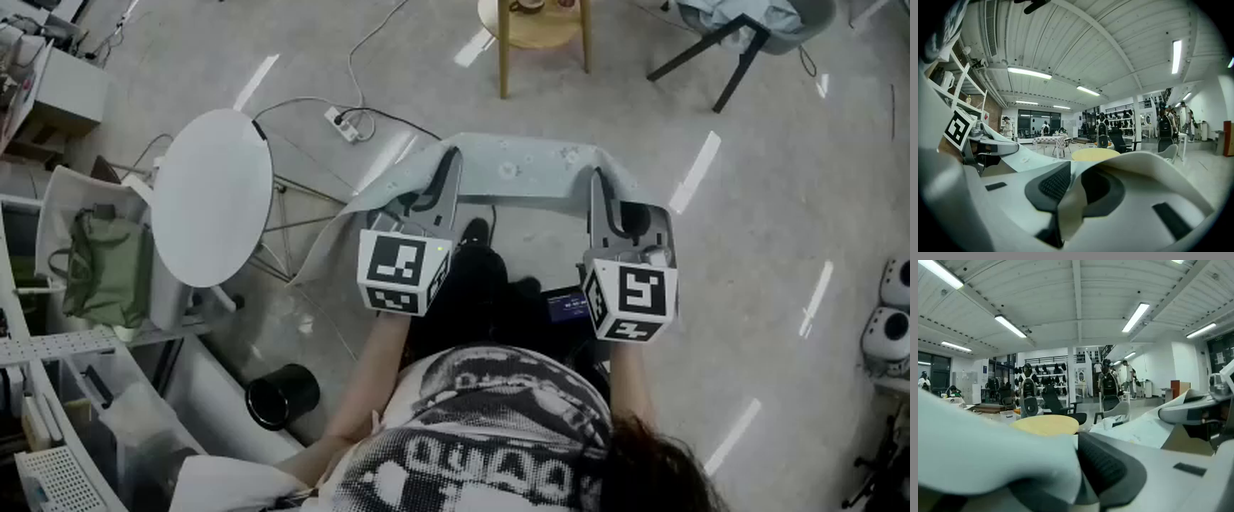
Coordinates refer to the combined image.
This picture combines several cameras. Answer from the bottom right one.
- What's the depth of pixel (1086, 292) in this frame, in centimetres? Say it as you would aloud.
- one hundred seventy-eight centimetres
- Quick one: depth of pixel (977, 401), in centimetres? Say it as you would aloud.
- four hundred twenty-three centimetres
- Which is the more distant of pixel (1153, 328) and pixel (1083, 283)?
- pixel (1153, 328)
